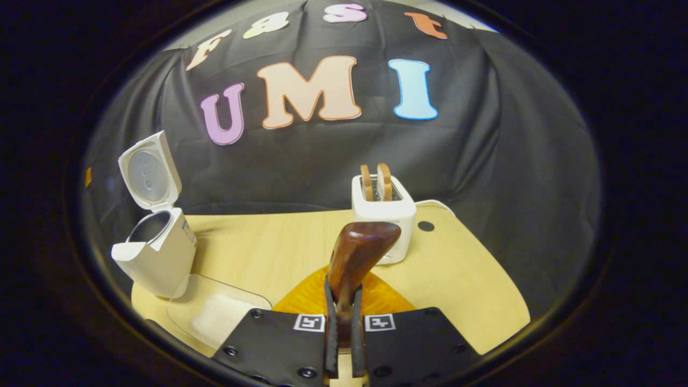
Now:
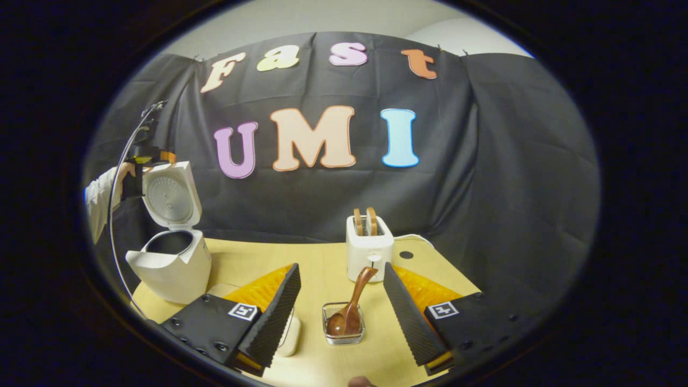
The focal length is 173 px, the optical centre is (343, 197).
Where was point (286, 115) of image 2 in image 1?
[275, 70]
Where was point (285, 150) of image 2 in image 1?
[276, 105]
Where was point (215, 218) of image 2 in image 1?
[208, 192]
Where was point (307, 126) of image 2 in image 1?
[300, 77]
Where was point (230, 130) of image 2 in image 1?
[216, 96]
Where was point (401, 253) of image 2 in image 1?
[420, 224]
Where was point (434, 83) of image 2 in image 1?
[445, 43]
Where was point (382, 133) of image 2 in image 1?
[391, 83]
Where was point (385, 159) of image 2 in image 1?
[397, 110]
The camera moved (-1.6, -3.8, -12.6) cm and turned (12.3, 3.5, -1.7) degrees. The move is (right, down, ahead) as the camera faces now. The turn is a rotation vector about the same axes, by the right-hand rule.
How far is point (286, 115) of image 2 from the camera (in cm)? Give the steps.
Same point in image 1: (275, 70)
Lens distortion: too large to triangulate
Depth ≈ 66.5 cm
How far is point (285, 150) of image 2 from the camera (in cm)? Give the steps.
Same point in image 1: (276, 105)
Lens distortion: too large to triangulate
Depth ≈ 70.7 cm
